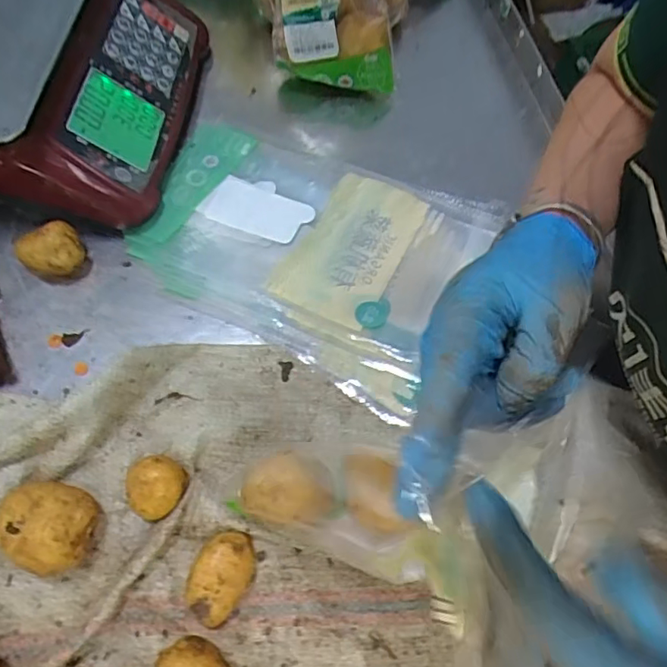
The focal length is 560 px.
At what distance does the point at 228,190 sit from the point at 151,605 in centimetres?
40.5

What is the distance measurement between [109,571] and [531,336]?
39.4 centimetres

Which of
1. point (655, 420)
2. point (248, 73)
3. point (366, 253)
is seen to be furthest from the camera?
point (248, 73)

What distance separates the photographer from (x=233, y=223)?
0.58 metres

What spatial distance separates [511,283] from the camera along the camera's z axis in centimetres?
24.2

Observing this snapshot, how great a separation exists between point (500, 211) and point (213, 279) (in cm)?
32.0

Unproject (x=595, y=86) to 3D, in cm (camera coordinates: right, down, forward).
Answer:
(18.5, -17.4, 39.2)

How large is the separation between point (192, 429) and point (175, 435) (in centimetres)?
1.7

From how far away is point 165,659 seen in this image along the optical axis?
0.40 metres

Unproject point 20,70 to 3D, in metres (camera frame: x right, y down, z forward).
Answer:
(-0.286, -0.241, 0.509)

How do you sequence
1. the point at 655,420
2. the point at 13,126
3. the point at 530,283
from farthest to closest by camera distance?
1. the point at 13,126
2. the point at 655,420
3. the point at 530,283

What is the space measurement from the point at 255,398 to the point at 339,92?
0.38 m

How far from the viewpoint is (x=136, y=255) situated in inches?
22.44

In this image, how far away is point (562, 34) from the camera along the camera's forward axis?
210.7 cm

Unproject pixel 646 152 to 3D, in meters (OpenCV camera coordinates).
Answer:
(0.169, -0.098, 0.301)

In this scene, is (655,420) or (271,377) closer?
(655,420)

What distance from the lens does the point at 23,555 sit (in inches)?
16.24

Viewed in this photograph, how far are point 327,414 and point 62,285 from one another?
29.5cm

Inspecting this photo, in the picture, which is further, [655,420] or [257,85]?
[257,85]

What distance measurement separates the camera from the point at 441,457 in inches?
7.95

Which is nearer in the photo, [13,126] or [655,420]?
[655,420]

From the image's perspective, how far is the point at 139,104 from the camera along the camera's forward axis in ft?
1.88

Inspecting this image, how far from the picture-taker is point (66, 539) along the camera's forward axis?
41.9 cm
